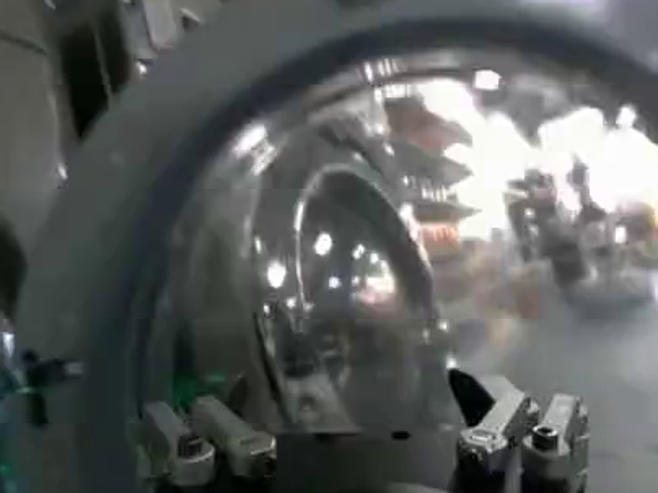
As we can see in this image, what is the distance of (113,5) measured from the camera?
0.531m

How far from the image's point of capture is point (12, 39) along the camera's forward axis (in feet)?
1.358

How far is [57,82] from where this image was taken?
0.439 m

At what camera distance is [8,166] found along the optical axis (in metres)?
0.381

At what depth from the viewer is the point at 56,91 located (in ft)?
1.424

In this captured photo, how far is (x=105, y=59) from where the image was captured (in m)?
0.536
